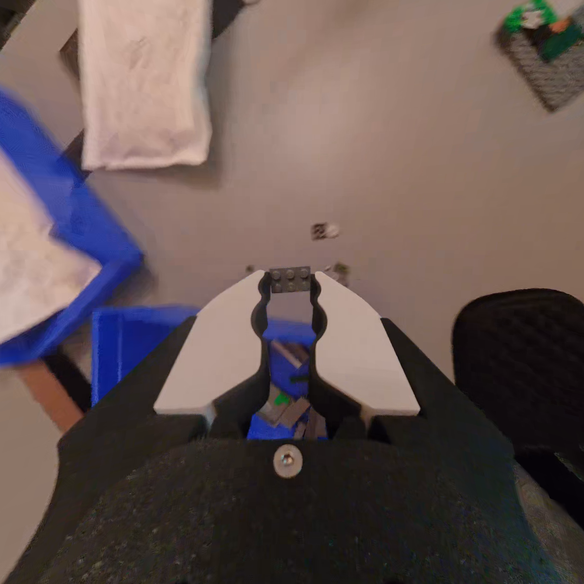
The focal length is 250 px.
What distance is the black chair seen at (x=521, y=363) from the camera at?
25.7 cm

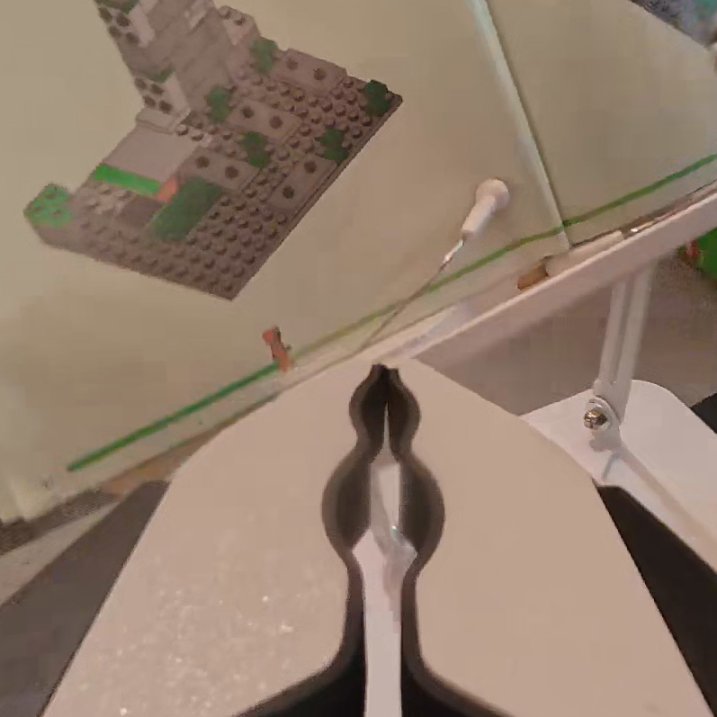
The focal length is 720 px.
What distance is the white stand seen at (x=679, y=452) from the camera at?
38.1 cm

